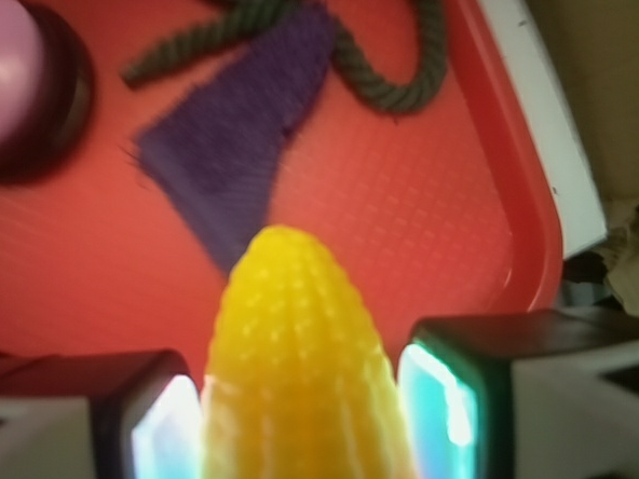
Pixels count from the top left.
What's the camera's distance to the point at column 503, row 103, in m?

0.170 meters

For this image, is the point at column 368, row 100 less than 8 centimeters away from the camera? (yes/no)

No

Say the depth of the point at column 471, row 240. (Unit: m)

0.185 meters

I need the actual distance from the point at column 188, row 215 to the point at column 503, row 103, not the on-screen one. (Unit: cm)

15.7 centimeters

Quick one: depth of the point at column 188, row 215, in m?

0.155 meters

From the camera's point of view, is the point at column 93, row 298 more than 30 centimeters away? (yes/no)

No

